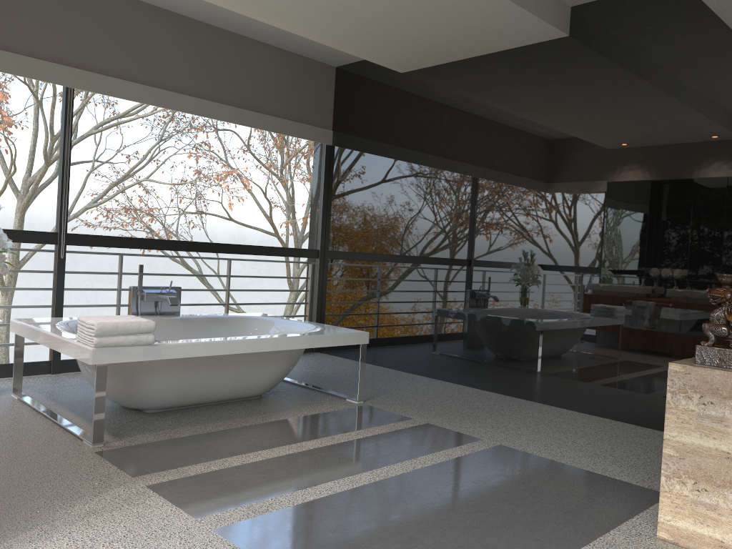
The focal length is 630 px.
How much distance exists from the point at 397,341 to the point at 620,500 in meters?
3.15

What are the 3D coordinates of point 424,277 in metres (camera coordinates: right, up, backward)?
(0.52, -0.09, -5.69)

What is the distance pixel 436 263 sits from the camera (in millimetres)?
5598

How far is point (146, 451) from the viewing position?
125 inches

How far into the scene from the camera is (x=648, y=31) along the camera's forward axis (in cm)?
434

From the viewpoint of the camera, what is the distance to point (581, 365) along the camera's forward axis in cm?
461

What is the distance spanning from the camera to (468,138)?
17.7 feet

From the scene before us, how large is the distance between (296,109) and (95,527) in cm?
473

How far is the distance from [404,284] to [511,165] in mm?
1480

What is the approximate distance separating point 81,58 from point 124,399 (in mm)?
2711

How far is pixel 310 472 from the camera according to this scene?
3.01 m

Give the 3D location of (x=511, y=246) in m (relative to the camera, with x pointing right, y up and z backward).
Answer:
(1.16, 0.17, -5.06)

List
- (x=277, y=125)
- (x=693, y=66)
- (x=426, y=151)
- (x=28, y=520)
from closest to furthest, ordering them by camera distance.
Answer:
(x=28, y=520) → (x=693, y=66) → (x=426, y=151) → (x=277, y=125)

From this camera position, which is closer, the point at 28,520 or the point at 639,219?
the point at 28,520

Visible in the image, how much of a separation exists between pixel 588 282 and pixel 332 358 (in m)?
2.75

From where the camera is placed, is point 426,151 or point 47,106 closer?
point 426,151

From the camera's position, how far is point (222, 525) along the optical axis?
2.38m

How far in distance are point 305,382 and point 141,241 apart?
5.93 ft

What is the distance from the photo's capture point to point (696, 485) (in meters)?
2.40

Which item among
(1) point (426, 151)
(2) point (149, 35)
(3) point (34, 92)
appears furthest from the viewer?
(3) point (34, 92)

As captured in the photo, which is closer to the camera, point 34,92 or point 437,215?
point 437,215

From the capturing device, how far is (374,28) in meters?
4.86

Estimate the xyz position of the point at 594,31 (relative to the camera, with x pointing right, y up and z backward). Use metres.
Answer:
(1.66, 1.73, -4.61)
